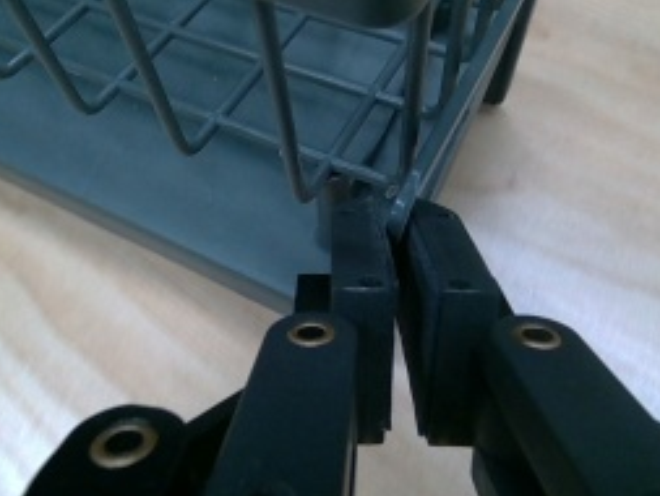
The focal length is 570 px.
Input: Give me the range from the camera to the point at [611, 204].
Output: 0.159 meters
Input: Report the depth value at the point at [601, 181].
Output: 0.162 meters
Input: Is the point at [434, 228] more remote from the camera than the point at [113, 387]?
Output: No
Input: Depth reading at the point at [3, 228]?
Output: 0.177 meters
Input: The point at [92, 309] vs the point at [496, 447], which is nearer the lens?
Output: The point at [496, 447]
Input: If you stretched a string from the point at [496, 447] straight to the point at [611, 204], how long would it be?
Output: 0.111 meters
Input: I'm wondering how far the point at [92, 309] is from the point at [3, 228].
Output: 0.044 meters
